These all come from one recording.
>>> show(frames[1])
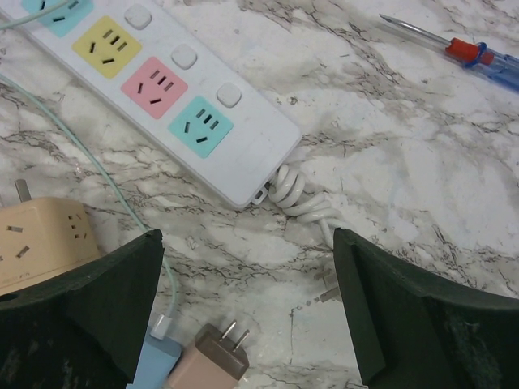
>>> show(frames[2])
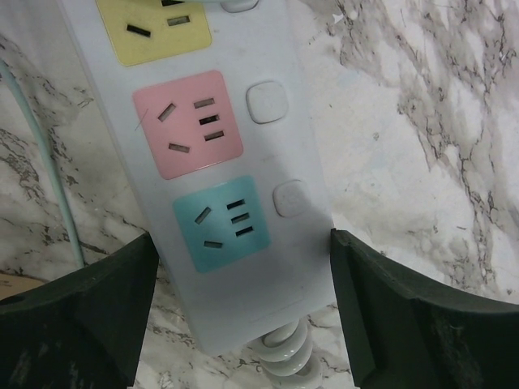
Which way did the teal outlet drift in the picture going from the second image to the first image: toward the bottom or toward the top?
toward the top
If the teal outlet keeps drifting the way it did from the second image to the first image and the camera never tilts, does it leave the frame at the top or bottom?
top
